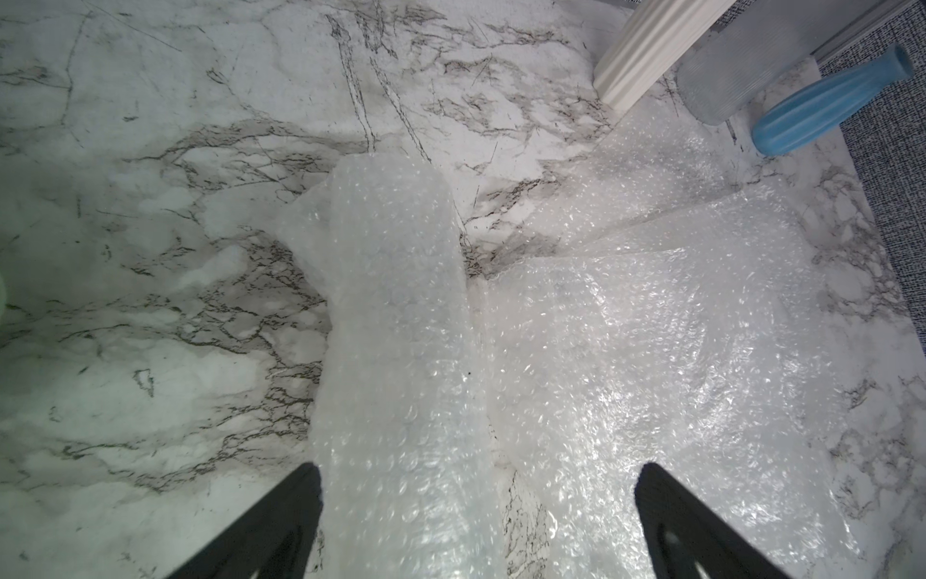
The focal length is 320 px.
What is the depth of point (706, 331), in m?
0.331
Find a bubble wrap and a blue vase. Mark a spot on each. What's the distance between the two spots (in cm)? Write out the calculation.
Bubble wrap: at (400, 420), depth ≈ 14.9 cm
Blue vase: at (824, 103), depth ≈ 37.3 cm
Offset across the image ≈ 51.0 cm
Depth offset = 37.3 - 14.9 = 22.4 cm
Distance = √(offset across the image² + depth offset²) = √(51.0² + 22.4²) = 55.7 cm
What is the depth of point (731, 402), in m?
0.323
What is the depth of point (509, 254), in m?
0.276
